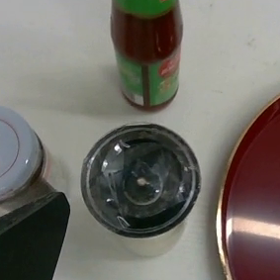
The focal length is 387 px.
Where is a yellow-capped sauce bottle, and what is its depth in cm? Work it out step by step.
Pixel: (146, 25)
Edges: (110, 13), (180, 11)
Size in pixels = √((180 − 110)² + (13 − 11)²) = 70 px
Physical size ≈ 4.5 cm
Distance = focal length × physical size ÷ size in pixels = 387 × 4.5 ÷ 70 = 24.9 cm
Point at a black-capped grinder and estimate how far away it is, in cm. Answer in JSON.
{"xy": [142, 179], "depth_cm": 20.2}
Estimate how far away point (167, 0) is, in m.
0.237
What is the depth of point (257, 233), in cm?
32.5
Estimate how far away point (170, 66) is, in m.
0.297
